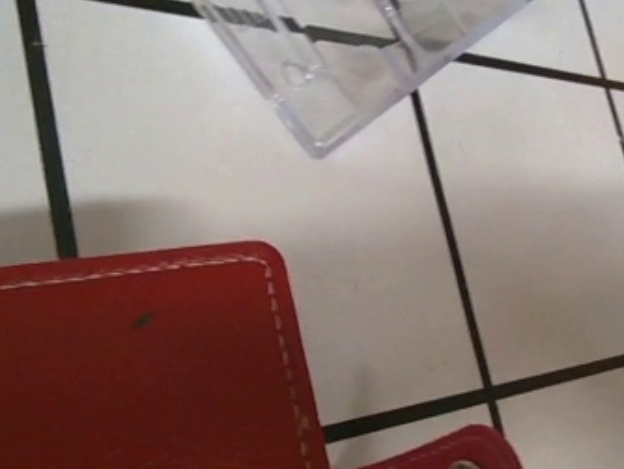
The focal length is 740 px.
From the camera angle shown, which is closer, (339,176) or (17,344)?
(17,344)

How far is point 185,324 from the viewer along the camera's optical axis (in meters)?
0.114

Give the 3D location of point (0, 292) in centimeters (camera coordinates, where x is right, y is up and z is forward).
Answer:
(-4.3, -0.8, 10.8)

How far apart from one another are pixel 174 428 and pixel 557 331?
138mm

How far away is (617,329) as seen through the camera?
0.742 feet

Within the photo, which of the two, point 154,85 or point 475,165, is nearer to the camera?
point 154,85

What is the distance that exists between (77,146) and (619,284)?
17.2cm

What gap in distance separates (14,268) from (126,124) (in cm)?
5.6

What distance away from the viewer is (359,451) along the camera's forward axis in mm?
162

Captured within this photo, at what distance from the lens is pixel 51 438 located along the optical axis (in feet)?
0.339

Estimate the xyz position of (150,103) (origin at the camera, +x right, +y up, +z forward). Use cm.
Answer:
(-3.4, 2.7, 16.3)

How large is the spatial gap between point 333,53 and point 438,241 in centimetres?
5.6

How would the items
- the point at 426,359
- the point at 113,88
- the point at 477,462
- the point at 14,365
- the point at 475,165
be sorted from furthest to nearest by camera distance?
the point at 475,165 → the point at 426,359 → the point at 113,88 → the point at 477,462 → the point at 14,365

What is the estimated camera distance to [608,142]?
0.843ft

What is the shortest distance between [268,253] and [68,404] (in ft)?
0.125

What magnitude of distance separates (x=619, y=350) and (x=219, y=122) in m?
0.143

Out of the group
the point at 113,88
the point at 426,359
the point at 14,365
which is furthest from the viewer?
the point at 426,359

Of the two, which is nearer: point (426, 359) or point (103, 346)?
point (103, 346)

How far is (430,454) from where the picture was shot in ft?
0.460

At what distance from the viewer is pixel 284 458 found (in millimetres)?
112

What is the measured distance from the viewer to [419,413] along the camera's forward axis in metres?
0.174

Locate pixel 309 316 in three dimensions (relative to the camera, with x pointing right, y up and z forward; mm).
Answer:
(0, -19, 166)

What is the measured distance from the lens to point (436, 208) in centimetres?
19.9
